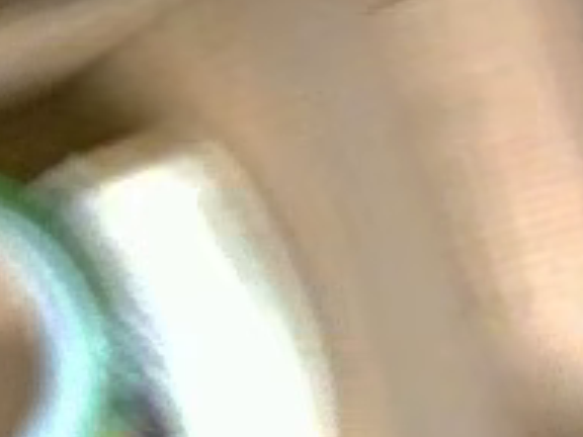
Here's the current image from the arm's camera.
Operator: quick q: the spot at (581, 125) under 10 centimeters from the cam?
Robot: No.
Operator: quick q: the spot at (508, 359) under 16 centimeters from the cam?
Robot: No.
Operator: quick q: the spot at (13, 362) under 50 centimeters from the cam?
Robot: Yes.
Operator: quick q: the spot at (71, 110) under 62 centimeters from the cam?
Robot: Yes.
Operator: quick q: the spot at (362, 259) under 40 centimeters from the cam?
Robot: Yes.
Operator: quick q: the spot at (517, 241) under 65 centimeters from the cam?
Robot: Yes.
